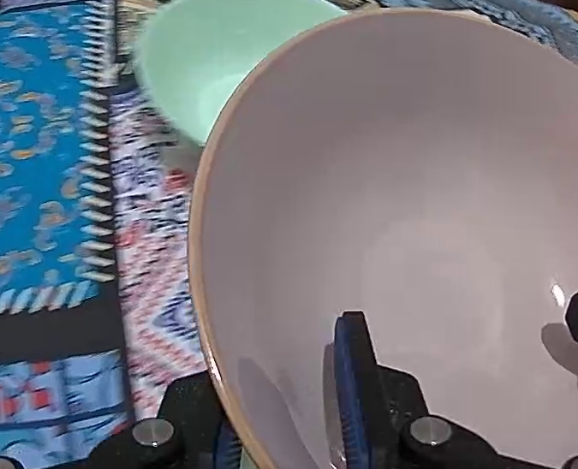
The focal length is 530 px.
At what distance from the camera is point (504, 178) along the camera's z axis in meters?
0.150

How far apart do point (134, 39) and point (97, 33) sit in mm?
30

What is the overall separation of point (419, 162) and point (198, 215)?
7.6cm

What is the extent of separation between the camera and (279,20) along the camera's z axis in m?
0.305

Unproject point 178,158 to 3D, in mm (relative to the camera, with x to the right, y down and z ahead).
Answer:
(-60, -41, 278)

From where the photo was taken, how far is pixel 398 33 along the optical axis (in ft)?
0.410

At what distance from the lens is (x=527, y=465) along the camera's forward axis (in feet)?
0.237

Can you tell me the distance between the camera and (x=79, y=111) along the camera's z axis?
299 mm

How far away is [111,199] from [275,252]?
184 mm

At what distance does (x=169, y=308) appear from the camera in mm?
229

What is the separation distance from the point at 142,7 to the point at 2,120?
14.0 centimetres

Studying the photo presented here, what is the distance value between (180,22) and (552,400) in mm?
262

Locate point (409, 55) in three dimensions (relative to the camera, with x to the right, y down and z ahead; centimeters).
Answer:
(3.2, -4.6, 12.9)

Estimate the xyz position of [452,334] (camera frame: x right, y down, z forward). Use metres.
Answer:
(0.046, 0.029, 0.143)

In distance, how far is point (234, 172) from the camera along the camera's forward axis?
3.94 inches

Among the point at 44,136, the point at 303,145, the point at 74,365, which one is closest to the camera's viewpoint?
the point at 303,145

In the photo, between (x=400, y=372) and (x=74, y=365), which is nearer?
(x=400, y=372)

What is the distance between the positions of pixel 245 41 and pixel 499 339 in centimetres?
23.9

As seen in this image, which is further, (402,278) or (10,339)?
(10,339)

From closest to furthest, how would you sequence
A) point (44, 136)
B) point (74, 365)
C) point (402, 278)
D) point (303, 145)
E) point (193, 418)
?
1. point (193, 418)
2. point (303, 145)
3. point (402, 278)
4. point (74, 365)
5. point (44, 136)

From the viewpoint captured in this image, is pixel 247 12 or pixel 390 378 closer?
pixel 390 378

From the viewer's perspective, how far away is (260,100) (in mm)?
105

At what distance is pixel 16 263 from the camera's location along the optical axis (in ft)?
0.790
